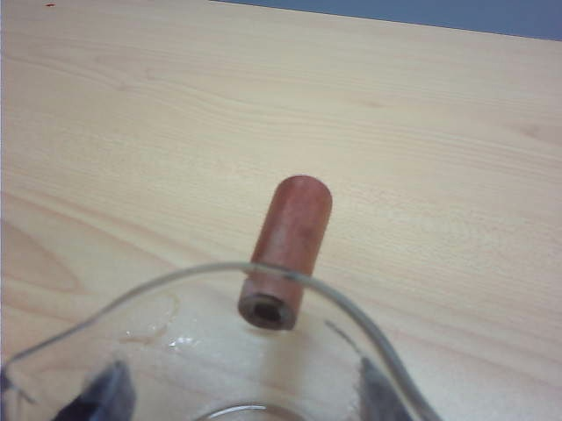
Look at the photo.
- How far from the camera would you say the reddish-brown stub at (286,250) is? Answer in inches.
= 3.9
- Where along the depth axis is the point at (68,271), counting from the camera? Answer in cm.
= 14.9
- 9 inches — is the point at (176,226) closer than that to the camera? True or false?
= true
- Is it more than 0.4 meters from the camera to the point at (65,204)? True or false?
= false
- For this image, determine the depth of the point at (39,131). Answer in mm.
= 225
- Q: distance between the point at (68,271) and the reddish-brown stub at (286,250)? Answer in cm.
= 9.6
